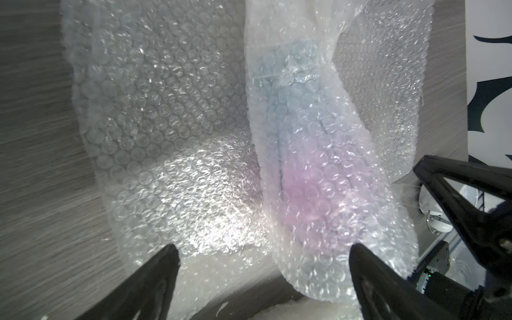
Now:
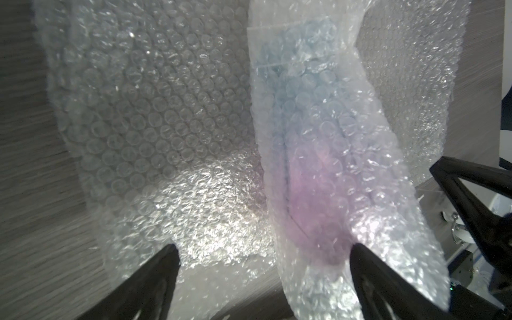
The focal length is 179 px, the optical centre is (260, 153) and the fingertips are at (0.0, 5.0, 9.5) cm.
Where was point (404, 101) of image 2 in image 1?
[380, 106]
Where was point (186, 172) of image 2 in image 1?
[188, 169]
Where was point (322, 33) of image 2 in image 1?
[306, 51]
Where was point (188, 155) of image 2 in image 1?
[190, 155]
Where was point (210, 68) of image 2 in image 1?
[208, 78]
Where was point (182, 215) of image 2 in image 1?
[185, 209]
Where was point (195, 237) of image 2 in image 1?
[196, 229]
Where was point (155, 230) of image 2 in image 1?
[160, 222]
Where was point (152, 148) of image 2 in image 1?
[158, 148]
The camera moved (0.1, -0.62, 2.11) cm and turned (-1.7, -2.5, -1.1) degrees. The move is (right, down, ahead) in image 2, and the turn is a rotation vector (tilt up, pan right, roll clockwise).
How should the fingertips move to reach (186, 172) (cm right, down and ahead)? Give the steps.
Match in image 1: (188, 169)
Lens distortion: small
Corrected for the turn = (188, 169) rotated by (1.7, 2.5, 1.1) degrees = (197, 162)
Disparity in x = 197 - 186 = 11 px
Pixels from centre = 197 - 260 = -63 px
Depth = (focal length × move right - pixels from centre × move ahead) / disparity = (179 × 0.1 - (-63) × 2.11) / 11 = (17.9 - (-132.93)) / 11 = 150.83 / 11 = 13.7 cm
Right of the camera ≈ -5.7 cm
Down from the camera ≈ 1.3 cm
Offset = (right, down, depth) - fingertips = (-5.7, 1.3, 13.7) - (0.0, 5.0, 9.5) = (-5.7, -3.7, 4.2) cm
Between the fingers? no
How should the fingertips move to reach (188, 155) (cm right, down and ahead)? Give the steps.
Match in image 1: (190, 155)
Lens distortion: small
Corrected for the turn = (190, 155) rotated by (1.7, 2.5, 1.1) degrees = (199, 148)
Disparity in x = 199 - 188 = 11 px
Pixels from centre = 199 - 260 = -61 px
Depth = (focal length × move right - pixels from centre × move ahead) / disparity = (179 × 0.1 - (-61) × 2.11) / 11 = (17.9 - (-128.71)) / 11 = 146.61 / 11 = 13.3 cm
Right of the camera = (x - centre x) × depth / focal length = (188 - 260) × 13.3 / 179 = -5.3 cm
Down from the camera = (y - centre y) × depth / focal length = (155 - 153) × 13.3 / 179 = 0.1 cm
Offset = (right, down, depth) - fingertips = (-5.3, 0.1, 13.3) - (0.0, 5.0, 9.5) = (-5.3, -4.9, 3.8) cm
Between the fingers? no
